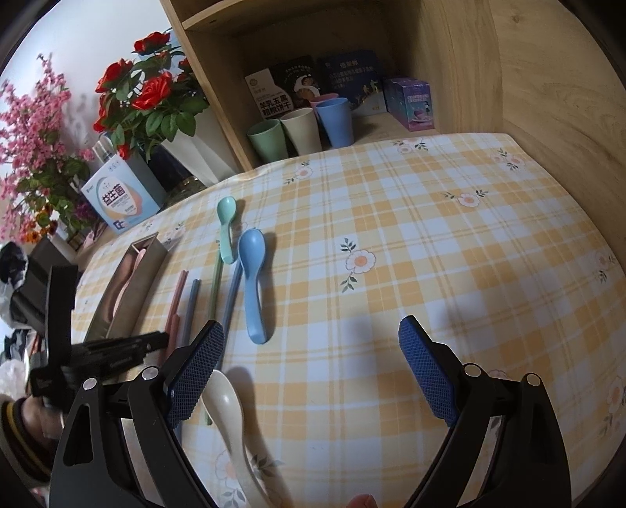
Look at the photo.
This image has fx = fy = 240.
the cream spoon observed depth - 6.6 inches
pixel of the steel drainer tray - no steel drainer tray in view
